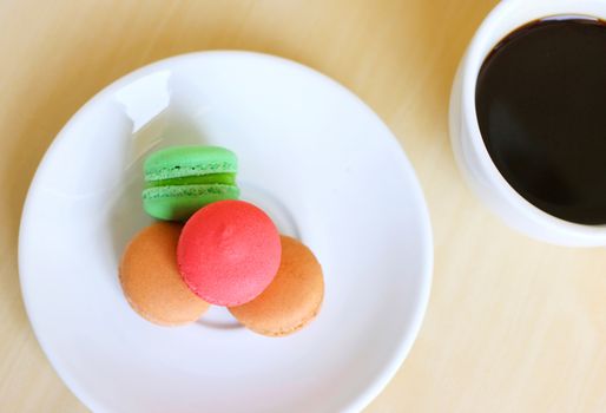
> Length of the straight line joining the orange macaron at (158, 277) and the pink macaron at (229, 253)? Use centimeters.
3.5 centimeters
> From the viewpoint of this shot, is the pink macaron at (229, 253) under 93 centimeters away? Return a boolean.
True
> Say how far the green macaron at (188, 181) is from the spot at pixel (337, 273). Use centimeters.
7.6 centimeters
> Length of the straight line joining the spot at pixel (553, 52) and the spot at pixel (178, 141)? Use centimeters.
15.9 centimeters
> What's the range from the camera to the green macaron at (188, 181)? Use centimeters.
43.5 centimeters
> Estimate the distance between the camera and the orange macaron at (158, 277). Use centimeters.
42.4 centimeters
